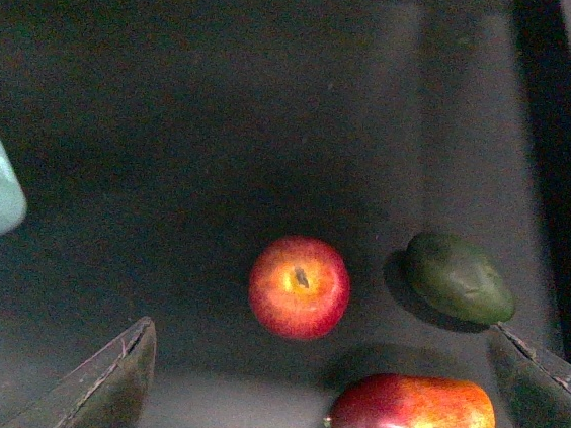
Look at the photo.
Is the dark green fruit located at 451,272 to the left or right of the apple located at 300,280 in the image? right
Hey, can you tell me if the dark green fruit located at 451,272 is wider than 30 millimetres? yep
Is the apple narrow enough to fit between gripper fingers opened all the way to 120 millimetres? yep
